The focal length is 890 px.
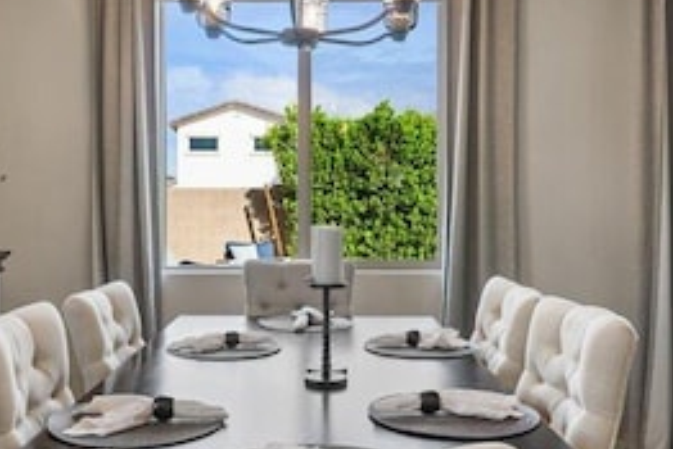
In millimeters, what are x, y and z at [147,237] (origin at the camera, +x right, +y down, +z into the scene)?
(-923, 63, 4296)

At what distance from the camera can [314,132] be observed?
459cm

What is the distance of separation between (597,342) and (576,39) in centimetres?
289

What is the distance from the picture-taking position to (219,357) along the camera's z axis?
2474 mm

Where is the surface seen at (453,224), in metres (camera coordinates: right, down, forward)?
(0.56, 0.00, 4.34)

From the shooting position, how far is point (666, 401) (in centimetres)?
407

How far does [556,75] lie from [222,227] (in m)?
1.86

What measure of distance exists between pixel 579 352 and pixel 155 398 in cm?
95

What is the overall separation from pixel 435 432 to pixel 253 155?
309cm

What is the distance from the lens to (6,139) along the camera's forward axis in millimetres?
4428

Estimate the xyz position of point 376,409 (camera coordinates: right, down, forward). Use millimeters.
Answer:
(80, 383, 1851)

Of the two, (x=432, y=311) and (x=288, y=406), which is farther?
(x=432, y=311)

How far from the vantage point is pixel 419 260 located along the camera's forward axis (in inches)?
182

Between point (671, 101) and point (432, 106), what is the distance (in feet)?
3.74

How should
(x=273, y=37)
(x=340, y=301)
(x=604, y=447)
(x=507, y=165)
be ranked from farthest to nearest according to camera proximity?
(x=507, y=165)
(x=340, y=301)
(x=273, y=37)
(x=604, y=447)

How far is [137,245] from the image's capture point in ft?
14.1

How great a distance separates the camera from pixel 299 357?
2.50 m

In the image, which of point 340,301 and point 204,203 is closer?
point 340,301

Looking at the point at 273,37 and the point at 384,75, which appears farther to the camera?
the point at 384,75

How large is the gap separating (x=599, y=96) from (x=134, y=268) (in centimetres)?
246

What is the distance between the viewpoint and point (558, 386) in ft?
7.08

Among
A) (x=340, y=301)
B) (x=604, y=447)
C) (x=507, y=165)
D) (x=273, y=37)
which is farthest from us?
(x=507, y=165)

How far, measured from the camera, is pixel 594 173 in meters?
4.50
